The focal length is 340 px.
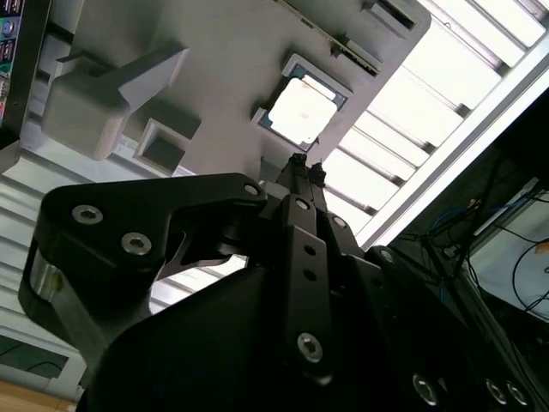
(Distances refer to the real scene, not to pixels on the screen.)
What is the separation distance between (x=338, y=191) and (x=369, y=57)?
0.130 m

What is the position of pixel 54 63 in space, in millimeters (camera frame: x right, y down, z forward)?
(-147, -95, 227)

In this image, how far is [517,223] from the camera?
118.5 centimetres

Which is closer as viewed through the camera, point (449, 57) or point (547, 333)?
point (449, 57)

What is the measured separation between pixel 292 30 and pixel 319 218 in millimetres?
176

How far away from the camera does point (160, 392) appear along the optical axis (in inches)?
2.05

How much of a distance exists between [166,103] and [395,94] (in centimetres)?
18.6

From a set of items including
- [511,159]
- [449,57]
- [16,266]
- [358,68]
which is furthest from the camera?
[511,159]

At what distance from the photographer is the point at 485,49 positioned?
0.847 feet

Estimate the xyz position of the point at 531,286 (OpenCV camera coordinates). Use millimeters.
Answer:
(1047, 331, 1363)

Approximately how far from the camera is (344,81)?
26.4cm

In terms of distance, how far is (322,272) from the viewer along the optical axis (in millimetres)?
87

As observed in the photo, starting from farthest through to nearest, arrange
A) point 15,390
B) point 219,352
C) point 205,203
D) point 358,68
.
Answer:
point 15,390
point 358,68
point 205,203
point 219,352

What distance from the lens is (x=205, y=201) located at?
0.100m

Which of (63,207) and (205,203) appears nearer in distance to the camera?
(63,207)

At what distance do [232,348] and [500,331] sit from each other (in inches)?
51.14

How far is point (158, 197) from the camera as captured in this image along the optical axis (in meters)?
0.092

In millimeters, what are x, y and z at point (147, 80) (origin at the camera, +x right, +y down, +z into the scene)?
(-73, -72, 195)

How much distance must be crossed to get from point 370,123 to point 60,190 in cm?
25.9

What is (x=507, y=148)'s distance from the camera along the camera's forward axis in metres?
1.148

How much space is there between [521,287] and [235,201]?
165.5cm

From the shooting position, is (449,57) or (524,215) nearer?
(449,57)

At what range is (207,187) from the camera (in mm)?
106
